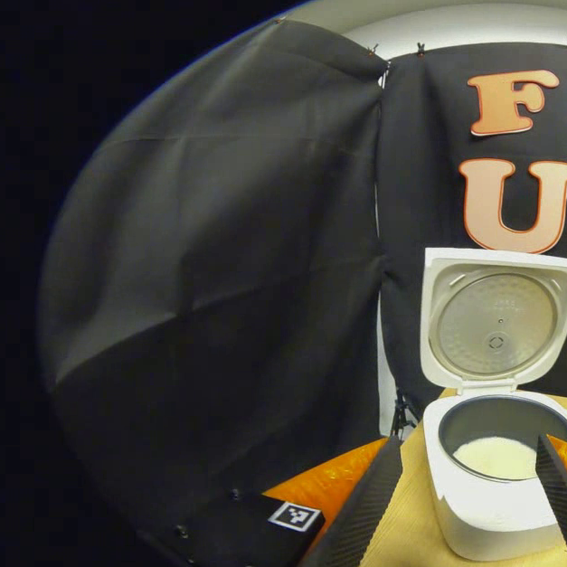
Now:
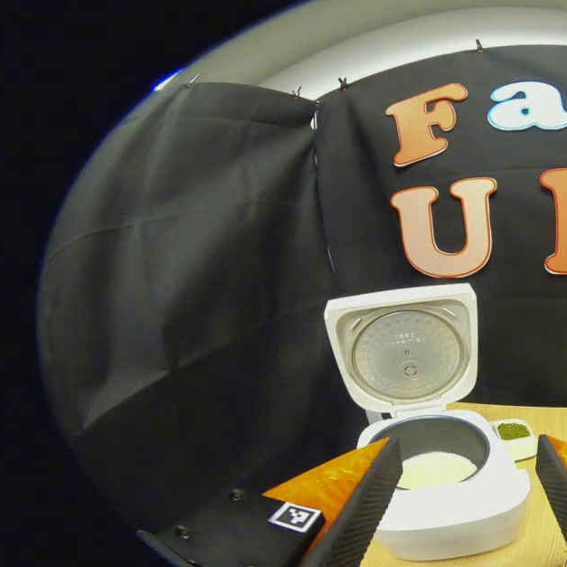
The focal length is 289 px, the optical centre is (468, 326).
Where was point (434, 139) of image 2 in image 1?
[519, 117]
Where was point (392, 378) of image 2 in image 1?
[474, 349]
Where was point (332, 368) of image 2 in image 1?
[359, 335]
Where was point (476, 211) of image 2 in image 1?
[553, 193]
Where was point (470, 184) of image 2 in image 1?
[552, 166]
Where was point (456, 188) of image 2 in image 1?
[536, 168]
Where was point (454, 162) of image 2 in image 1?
[534, 143]
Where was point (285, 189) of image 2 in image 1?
[346, 136]
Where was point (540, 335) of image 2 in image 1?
out of view
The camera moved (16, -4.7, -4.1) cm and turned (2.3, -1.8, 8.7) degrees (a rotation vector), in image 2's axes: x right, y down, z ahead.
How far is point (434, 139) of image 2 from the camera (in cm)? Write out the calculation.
In image 1: (519, 117)
Lens distortion: too large to triangulate
Depth by eye ≈ 67.3 cm
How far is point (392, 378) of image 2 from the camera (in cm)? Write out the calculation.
In image 1: (474, 349)
Lens distortion: too large to triangulate
Depth by eye ≈ 48.9 cm
